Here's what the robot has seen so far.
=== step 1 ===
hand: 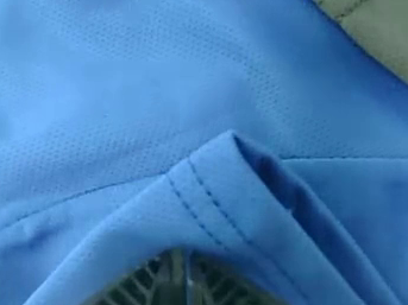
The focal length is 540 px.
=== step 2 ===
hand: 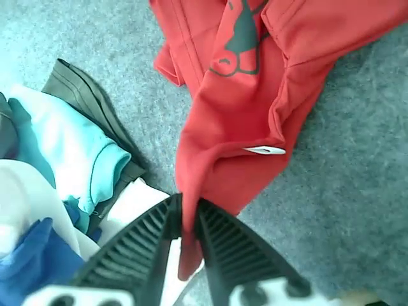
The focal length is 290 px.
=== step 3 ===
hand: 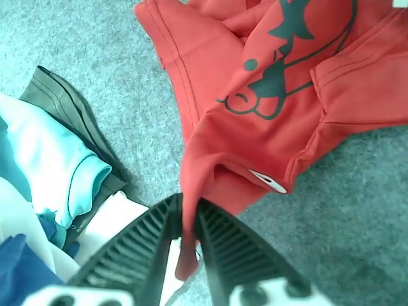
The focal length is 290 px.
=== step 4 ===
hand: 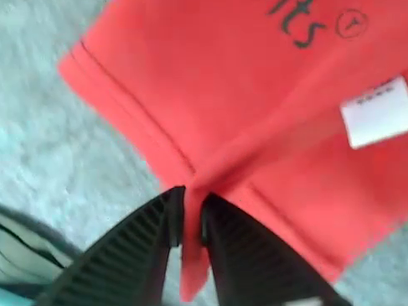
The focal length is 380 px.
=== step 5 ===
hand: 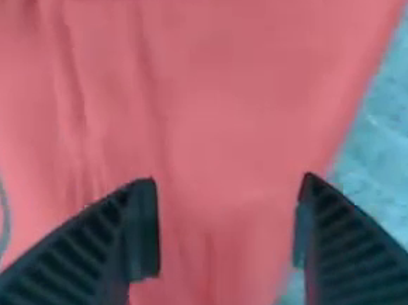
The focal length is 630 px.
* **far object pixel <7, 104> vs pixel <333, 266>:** pixel <7, 104>
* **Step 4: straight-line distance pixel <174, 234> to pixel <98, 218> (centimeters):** 9
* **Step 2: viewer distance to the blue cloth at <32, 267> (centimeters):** 18
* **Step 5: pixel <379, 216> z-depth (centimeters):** 18
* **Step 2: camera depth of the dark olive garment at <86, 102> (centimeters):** 29
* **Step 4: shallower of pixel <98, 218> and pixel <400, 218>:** pixel <400, 218>
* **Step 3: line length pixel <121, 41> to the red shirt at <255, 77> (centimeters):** 16
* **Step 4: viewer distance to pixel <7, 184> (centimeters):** 20
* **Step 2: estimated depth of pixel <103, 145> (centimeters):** 25
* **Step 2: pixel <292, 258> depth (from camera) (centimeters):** 22
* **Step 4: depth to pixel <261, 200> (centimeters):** 16
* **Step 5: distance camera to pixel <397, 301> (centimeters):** 9
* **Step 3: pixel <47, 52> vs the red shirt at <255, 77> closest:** red shirt at <255, 77>
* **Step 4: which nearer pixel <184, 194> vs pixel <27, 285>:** pixel <184, 194>
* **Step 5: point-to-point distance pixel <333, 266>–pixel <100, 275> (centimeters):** 4
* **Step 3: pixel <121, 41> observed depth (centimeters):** 29
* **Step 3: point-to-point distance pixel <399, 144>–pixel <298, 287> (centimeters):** 18
